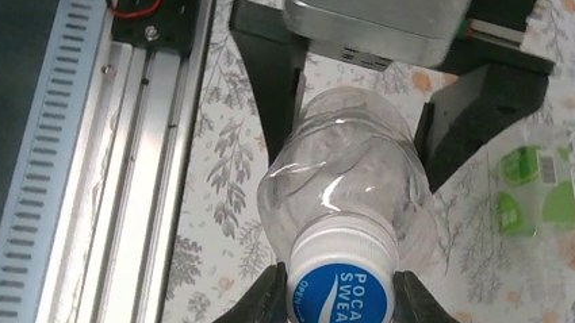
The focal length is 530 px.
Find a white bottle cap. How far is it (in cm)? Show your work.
Location: (345, 254)
Endpoints: (289, 277), (393, 284)
Apparent size = sqrt((393 - 289)^2 + (284 - 277)^2) = 104 px
Physical size: about 2.7 cm
Depth = focal length * physical size / apparent size = 530 * 2.7 / 104 = 13.8 cm
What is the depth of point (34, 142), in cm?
44.1
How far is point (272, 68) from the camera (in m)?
0.193
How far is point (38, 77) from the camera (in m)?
0.455
